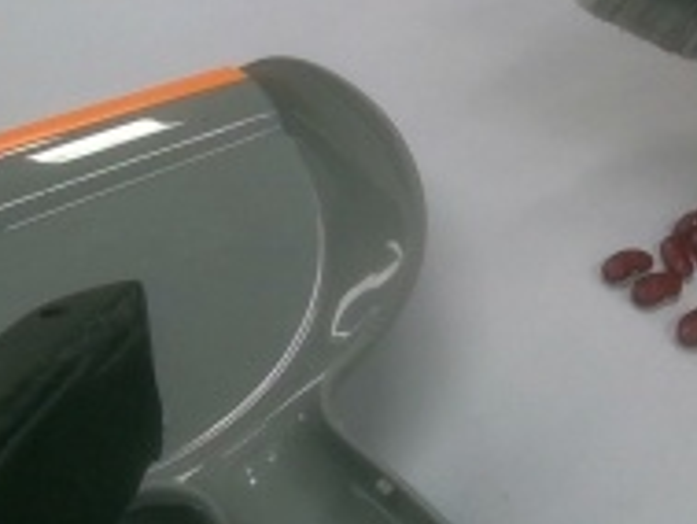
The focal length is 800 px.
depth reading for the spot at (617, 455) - 7 inches.
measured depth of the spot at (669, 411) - 7 inches.
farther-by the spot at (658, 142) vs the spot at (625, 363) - 3 inches.
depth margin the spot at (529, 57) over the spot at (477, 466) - 5 inches.
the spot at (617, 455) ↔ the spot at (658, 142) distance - 5 inches.
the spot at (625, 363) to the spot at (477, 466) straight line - 2 inches.
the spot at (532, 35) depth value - 12 inches.
